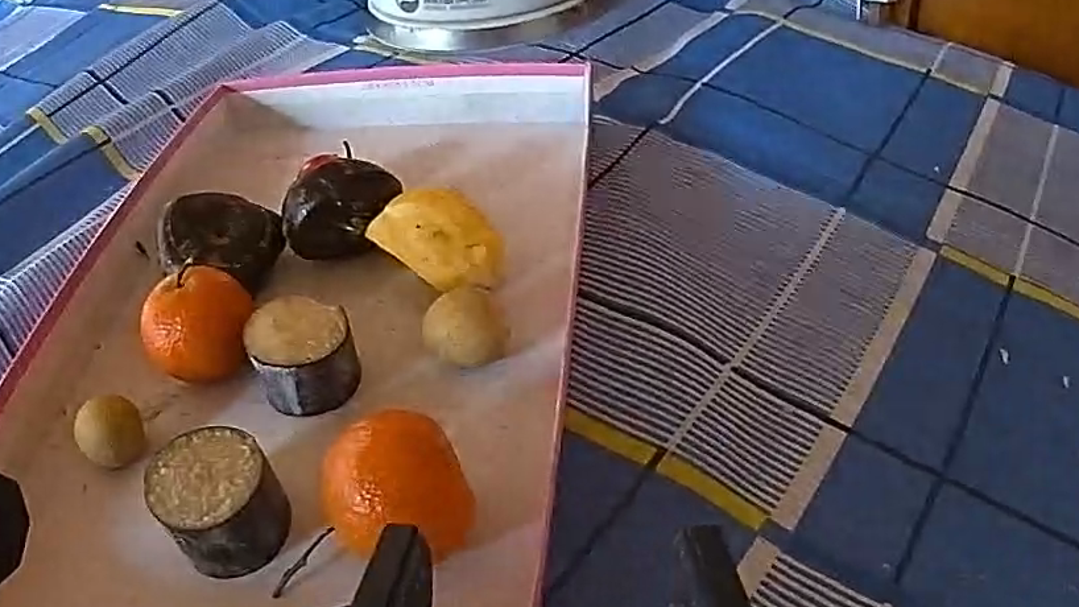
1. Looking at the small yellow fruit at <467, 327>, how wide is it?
Roughly 2.5 cm.
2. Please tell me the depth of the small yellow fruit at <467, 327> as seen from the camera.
Roughly 24.4 cm.
